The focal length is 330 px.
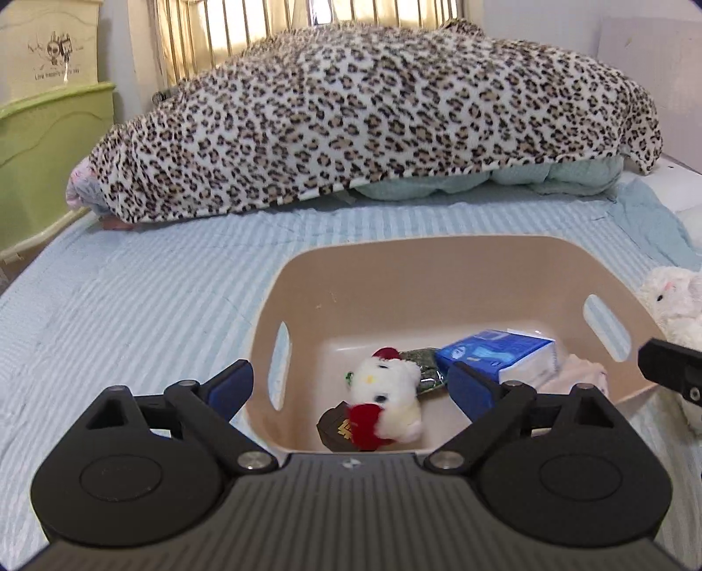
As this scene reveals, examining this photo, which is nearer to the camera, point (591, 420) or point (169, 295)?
point (591, 420)

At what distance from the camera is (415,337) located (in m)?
0.34

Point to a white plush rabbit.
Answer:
[674, 302]

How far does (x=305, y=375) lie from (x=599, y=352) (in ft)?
0.91

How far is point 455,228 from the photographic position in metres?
0.53

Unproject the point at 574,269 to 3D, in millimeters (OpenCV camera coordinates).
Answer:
(222, -17, 272)

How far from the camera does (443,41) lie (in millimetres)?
524

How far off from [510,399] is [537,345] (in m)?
0.17

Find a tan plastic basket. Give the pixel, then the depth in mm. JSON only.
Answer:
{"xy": [438, 263], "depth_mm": 301}

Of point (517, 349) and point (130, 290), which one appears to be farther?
point (130, 290)

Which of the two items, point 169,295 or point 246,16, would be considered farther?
point 246,16

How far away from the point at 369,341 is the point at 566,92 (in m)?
0.62

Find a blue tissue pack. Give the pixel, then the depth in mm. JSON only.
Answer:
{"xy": [496, 353], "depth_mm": 230}

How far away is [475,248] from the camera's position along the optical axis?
294mm

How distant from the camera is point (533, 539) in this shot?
0.113 feet

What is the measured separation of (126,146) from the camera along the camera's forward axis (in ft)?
1.90

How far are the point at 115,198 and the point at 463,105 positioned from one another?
76.5 cm

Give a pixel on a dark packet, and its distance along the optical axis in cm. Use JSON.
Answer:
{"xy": [335, 428], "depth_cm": 23.3}

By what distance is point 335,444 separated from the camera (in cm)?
22.6

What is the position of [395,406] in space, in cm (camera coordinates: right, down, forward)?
(2.9, 8.2, 21.0)

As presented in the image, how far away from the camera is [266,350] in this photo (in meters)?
0.21

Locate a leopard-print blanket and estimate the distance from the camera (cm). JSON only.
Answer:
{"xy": [373, 114], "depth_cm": 51.9}
